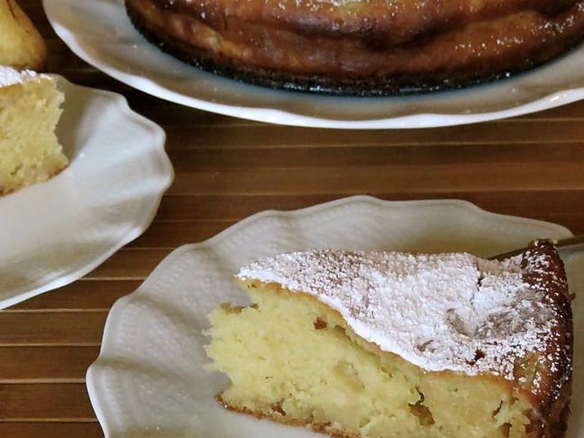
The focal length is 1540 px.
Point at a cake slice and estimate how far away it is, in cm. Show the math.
Pixel: (410, 354)
Endpoints: (212, 325), (568, 381)
Apparent size = √((568 - 212)² + (381 - 325)²) = 360 px
Actual size ≈ 11.9 cm
Distance from the camera = focal length · actual size / apparent size = 1540 · 11.9 / 360 = 50.9 cm
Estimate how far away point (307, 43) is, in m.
0.649
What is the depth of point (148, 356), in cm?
52.6
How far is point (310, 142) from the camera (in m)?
0.665
